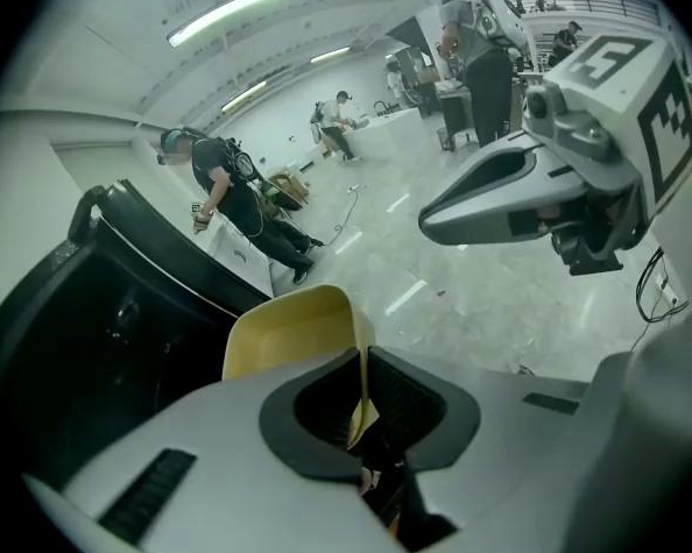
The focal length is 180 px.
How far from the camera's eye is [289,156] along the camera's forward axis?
423.2 centimetres

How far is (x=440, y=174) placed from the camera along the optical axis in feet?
4.961

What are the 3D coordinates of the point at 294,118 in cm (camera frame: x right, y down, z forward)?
(-146.8, -419.9, 358.8)

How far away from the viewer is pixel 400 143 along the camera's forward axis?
2.041 meters

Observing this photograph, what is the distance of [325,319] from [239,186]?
4.209 ft

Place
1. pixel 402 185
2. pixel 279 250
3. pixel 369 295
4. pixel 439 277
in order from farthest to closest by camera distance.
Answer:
pixel 402 185
pixel 279 250
pixel 369 295
pixel 439 277

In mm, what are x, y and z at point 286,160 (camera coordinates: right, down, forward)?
(-1745, -3258, 4258)

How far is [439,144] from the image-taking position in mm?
1893

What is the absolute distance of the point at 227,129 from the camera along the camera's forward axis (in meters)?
3.100

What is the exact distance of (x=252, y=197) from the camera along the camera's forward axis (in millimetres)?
1114

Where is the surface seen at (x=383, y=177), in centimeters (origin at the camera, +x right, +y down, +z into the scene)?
(47.8, -127.6, 202.3)

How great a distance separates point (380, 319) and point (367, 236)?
0.777 meters

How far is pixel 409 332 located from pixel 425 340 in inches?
3.86

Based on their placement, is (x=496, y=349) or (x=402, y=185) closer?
(x=496, y=349)

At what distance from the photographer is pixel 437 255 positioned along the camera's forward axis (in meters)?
1.052

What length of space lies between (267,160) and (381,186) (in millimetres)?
3971

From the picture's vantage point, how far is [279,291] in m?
1.650

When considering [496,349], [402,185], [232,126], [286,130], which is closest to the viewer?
[496,349]

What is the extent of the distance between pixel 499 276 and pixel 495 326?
29.2 cm

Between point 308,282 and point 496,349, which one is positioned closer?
point 496,349

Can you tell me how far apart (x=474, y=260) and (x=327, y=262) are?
1.147 meters

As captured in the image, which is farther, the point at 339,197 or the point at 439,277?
the point at 339,197

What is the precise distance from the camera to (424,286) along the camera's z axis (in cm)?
98.5
